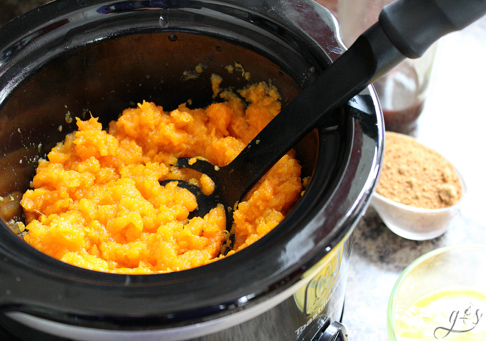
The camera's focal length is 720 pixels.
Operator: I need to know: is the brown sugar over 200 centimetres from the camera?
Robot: No
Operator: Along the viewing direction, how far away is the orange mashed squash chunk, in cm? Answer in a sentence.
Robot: The orange mashed squash chunk appears at a camera distance of 52.4 centimetres.
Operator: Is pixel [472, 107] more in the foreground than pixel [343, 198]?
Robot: No
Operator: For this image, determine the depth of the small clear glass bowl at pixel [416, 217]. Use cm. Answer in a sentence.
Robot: The depth at the small clear glass bowl at pixel [416, 217] is 65.4 centimetres.
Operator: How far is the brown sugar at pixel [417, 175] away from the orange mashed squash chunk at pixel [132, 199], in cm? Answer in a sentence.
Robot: Going straight from the brown sugar at pixel [417, 175] to the orange mashed squash chunk at pixel [132, 199] covers 29.9 centimetres.
